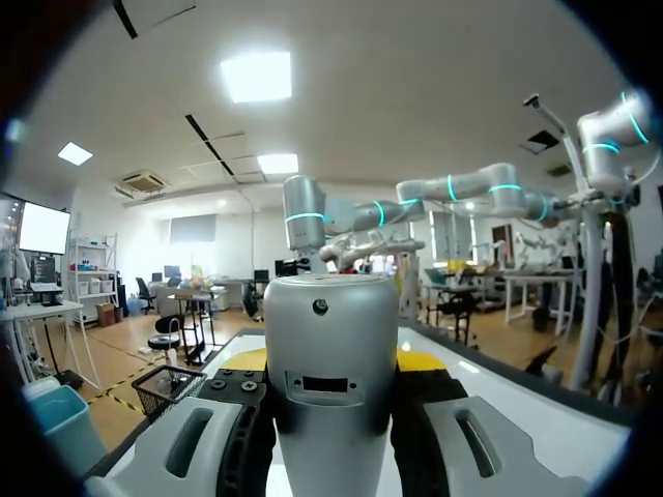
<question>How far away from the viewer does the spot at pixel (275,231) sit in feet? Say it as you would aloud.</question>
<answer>Sixteen feet</answer>
